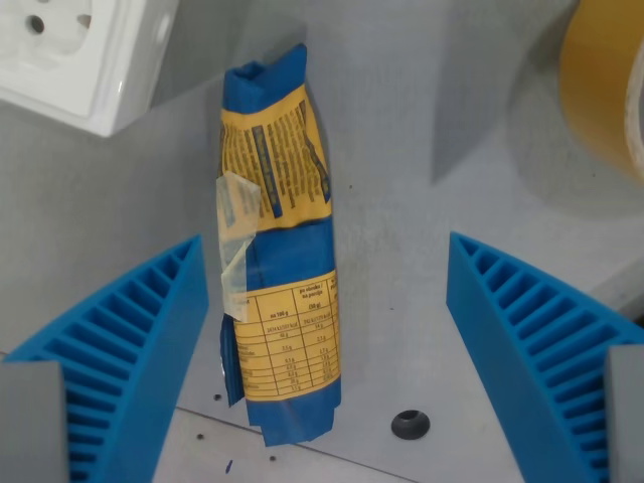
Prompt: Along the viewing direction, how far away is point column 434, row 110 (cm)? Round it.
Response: 22 cm

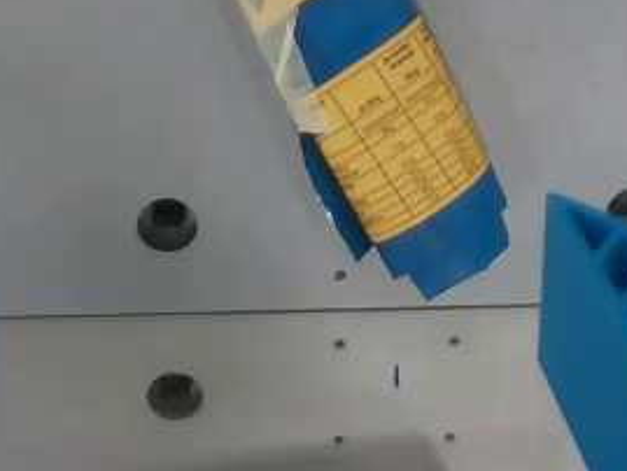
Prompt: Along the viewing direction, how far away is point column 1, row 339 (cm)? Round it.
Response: 44 cm

